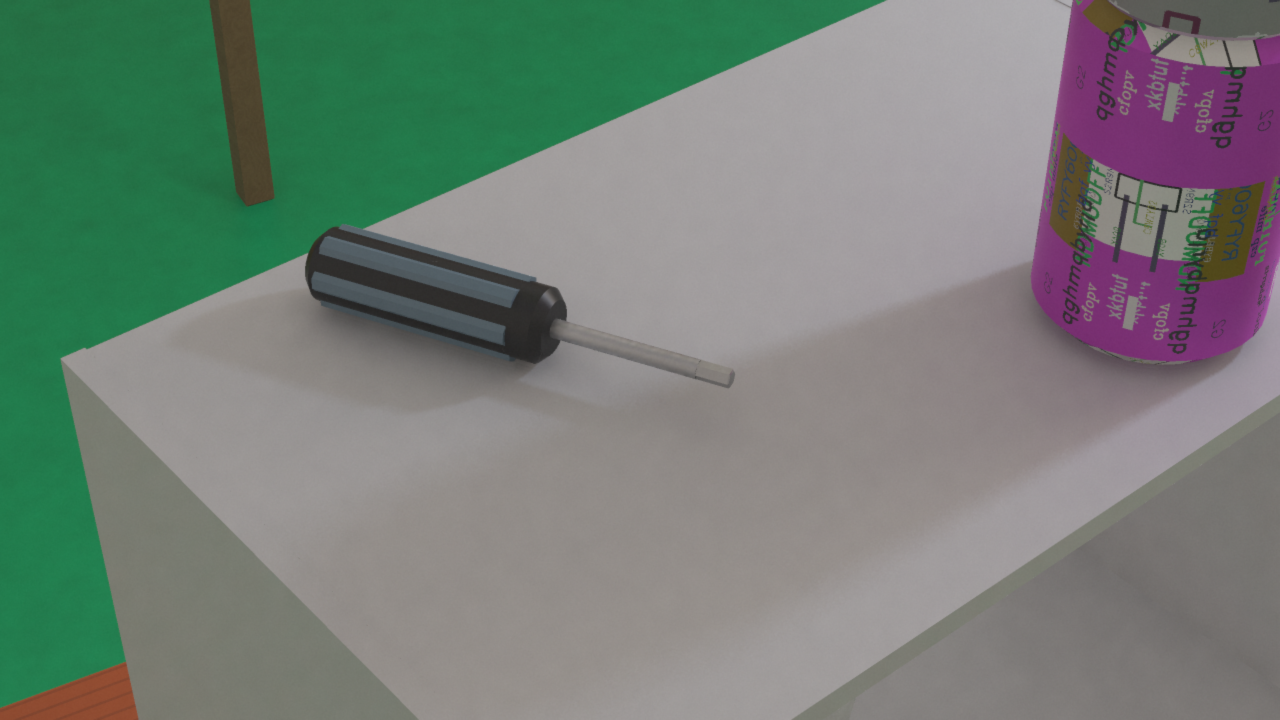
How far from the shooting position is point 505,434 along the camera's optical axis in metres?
0.574

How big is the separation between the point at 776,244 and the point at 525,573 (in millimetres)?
165

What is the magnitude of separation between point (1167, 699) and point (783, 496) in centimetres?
33.4

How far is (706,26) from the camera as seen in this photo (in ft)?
11.484

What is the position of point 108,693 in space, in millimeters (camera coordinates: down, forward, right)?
(188, 1157, -299)

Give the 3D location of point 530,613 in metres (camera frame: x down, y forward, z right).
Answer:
(0.064, 0.519, -0.028)

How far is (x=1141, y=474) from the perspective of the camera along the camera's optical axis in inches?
22.11

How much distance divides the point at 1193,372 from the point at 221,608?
0.286m

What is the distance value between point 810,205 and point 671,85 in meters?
2.713

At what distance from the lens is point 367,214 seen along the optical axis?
3.052 m

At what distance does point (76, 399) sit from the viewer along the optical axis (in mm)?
602

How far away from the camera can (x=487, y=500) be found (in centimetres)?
55.2

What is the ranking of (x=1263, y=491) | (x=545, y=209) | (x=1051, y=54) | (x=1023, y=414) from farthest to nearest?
(x=1263, y=491) > (x=1051, y=54) > (x=545, y=209) > (x=1023, y=414)

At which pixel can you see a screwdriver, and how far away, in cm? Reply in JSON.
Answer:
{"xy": [465, 302], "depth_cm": 58.8}

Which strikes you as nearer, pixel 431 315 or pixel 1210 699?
pixel 431 315

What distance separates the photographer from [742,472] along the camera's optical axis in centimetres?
56.1

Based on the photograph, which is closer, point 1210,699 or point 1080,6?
point 1080,6

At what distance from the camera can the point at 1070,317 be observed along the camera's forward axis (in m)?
0.598
